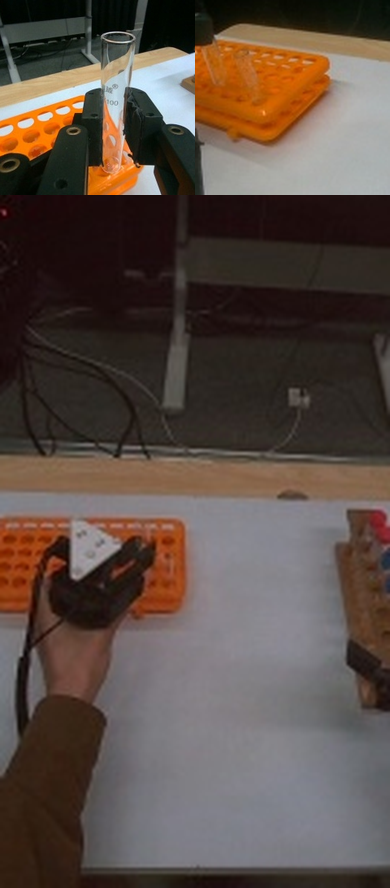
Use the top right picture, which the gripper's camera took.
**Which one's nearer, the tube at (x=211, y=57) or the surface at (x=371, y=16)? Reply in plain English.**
Comparing how far the tube at (x=211, y=57) and the surface at (x=371, y=16) are from the camera, the nearer is the tube at (x=211, y=57).

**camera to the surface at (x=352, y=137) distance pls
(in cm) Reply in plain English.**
The camera is separated from the surface at (x=352, y=137) by 35.0 centimetres.

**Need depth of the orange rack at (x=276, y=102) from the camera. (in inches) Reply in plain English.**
In camera coordinates, the orange rack at (x=276, y=102) has a depth of 13.7 inches.

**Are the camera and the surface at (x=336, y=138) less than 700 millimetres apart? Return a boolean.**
True

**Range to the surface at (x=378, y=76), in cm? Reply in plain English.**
The depth of the surface at (x=378, y=76) is 43.5 centimetres.

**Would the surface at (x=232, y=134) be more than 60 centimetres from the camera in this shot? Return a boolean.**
False

